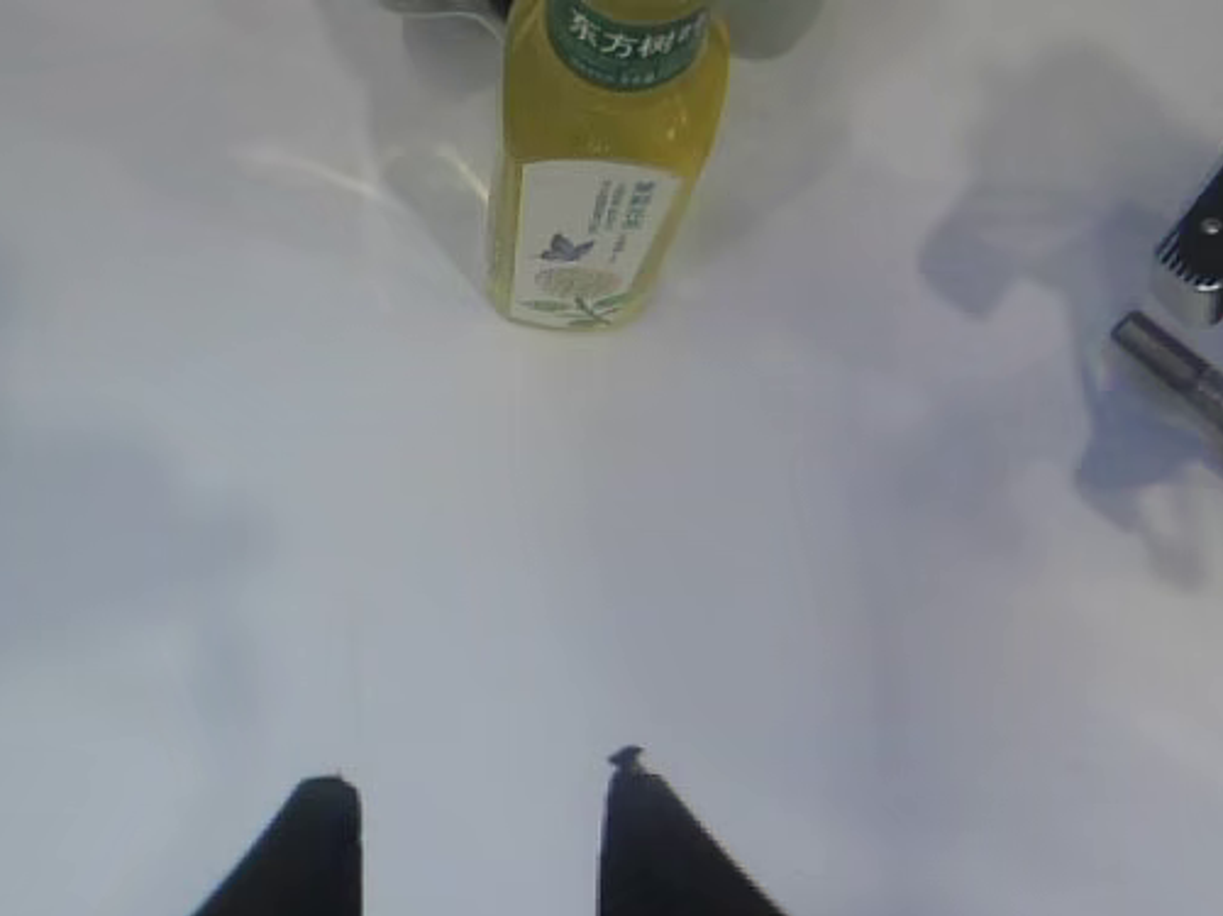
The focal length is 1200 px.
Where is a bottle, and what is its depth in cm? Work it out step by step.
Location: (616, 84)
Endpoints: (500, 151), (699, 171)
Size in pixels = √((699 − 500)² + (171 − 151)²) = 200 px
Actual size ≈ 5.5 cm
Depth = focal length × actual size ÷ size in pixels = 1200 × 5.5 ÷ 200 = 33.0 cm
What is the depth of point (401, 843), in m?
0.41
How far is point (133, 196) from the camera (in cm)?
45.7
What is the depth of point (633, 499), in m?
0.44
